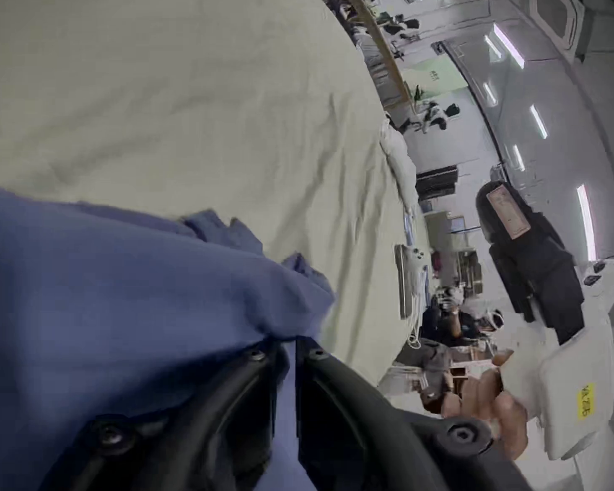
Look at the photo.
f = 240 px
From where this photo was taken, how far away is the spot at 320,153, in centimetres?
24.2 centimetres.
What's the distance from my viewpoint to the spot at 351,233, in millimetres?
281 millimetres.
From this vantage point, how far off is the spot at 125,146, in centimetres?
7.9 centimetres.
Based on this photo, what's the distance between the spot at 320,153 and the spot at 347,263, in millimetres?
123 millimetres.
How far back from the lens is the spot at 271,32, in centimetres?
19.3 centimetres.
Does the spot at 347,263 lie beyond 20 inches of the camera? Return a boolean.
False
